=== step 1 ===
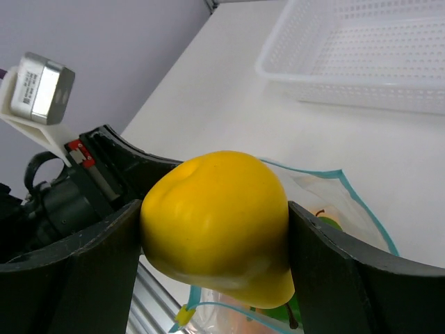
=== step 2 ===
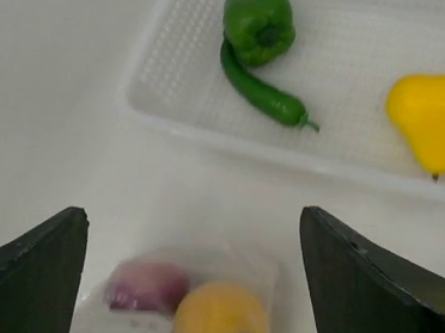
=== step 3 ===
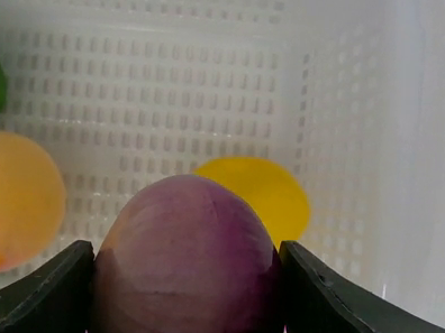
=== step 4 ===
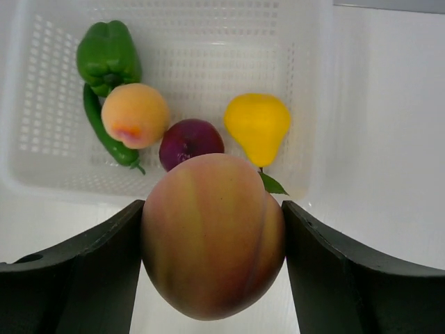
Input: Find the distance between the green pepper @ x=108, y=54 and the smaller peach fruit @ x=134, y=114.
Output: Taking depth into account, the green pepper @ x=108, y=54 and the smaller peach fruit @ x=134, y=114 are 0.088 meters apart.
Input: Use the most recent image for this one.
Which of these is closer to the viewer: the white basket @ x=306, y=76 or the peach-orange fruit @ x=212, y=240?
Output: Measured from the camera, the closer of the white basket @ x=306, y=76 and the peach-orange fruit @ x=212, y=240 is the peach-orange fruit.
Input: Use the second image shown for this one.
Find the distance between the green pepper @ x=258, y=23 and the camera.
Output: The range from the camera to the green pepper @ x=258, y=23 is 0.483 meters.
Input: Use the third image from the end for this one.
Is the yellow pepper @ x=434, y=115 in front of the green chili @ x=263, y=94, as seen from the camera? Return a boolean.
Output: True
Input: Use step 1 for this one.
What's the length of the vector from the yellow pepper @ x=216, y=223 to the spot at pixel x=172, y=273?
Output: Going straight from the yellow pepper @ x=216, y=223 to the spot at pixel x=172, y=273 covers 0.033 meters.
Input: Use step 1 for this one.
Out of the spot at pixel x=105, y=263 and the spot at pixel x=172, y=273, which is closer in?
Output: Of the spot at pixel x=105, y=263 and the spot at pixel x=172, y=273, nearest the camera position is the spot at pixel x=105, y=263.
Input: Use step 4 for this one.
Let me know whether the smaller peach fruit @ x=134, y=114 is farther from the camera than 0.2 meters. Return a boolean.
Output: True
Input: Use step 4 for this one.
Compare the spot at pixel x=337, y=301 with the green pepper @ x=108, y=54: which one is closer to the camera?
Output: In the depth comparison of the spot at pixel x=337, y=301 and the green pepper @ x=108, y=54, the closer one is the spot at pixel x=337, y=301.
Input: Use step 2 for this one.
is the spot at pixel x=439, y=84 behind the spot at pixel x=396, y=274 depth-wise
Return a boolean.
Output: True
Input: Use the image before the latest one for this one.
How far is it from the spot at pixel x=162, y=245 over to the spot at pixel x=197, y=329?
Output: Measured point to point, the spot at pixel x=162, y=245 and the spot at pixel x=197, y=329 are 0.024 meters apart.
